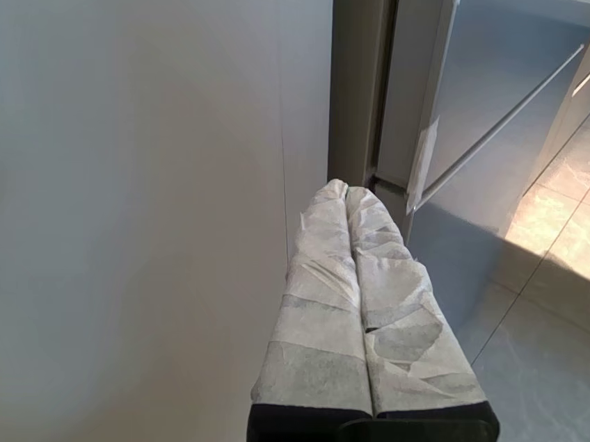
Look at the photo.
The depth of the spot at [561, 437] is 102.6cm.
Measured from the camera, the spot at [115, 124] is 25.0cm away.
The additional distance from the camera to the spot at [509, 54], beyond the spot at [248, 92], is 14.9cm.
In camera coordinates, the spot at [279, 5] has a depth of 30.4cm.
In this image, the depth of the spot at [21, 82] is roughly 20.5cm.
